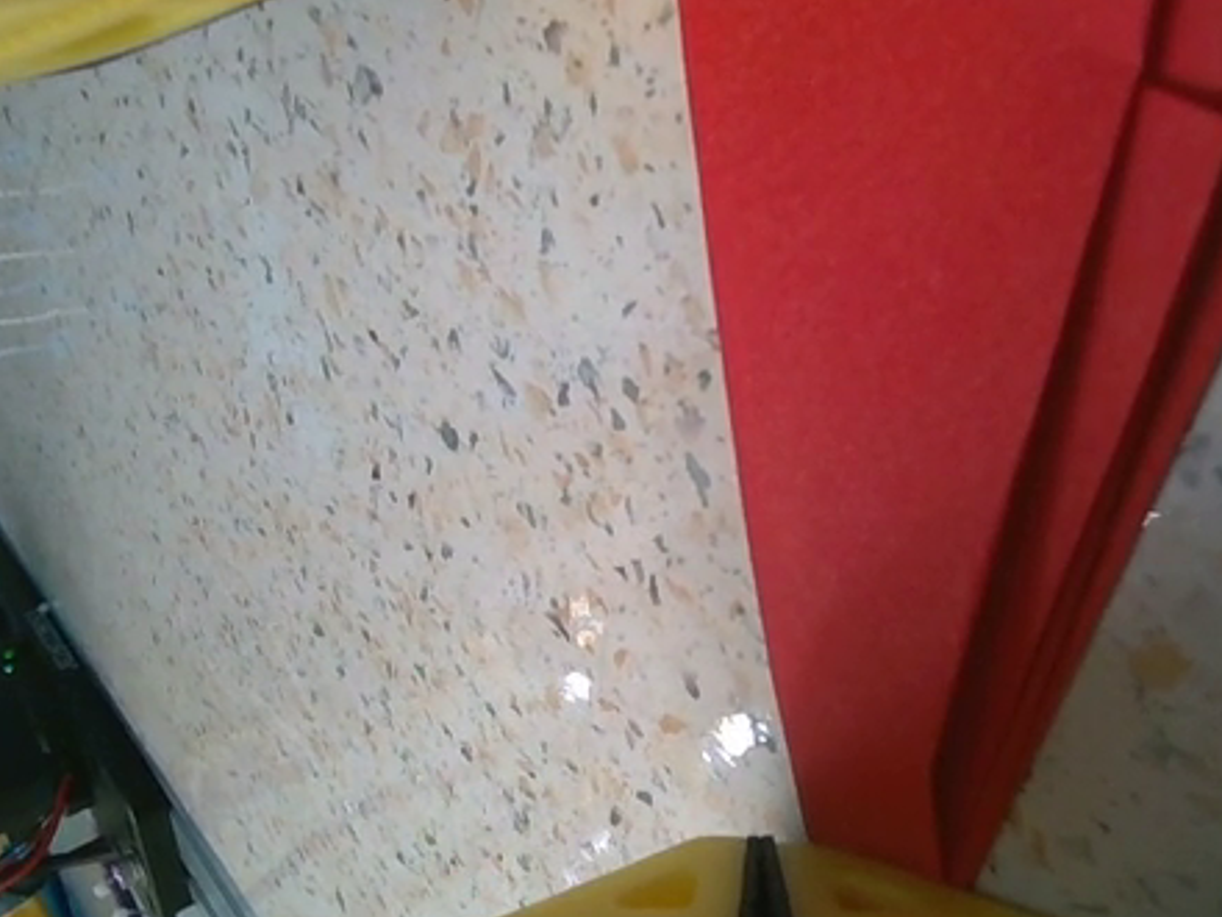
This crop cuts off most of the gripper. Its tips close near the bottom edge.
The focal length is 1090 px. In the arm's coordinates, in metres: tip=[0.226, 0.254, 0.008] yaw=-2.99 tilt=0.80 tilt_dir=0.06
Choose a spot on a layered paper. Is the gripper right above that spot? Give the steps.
Layered paper: pixel (970, 282)
Going straight down, the gripper lands at: (793, 871)
Gap right in the image ≈ 0.017 m
Gap up in the image ≈ 0.055 m
Image right, in the arm's axes = (cos(yaw), sin(yaw)) = (cos(-2.99), sin(-2.99)) = (-0.989, -0.151)
Image up, in the arm's axes = (-sin(yaw), cos(yaw)) = (0.151, -0.989)
Move = gap right · image right + gap up · image up = 0.017 · (-0.989, -0.151) + 0.055 · (0.151, -0.989) = (-0.009, -0.057) m
Target = tip + move = (0.226, 0.254) + (-0.009, -0.057) = (0.217, 0.197) m
Distance to move = √((-0.009)² + (-0.057)²) = 0.058 m
Lined up (within 0.02 m)? 0.058 ≥ 0.02, so no
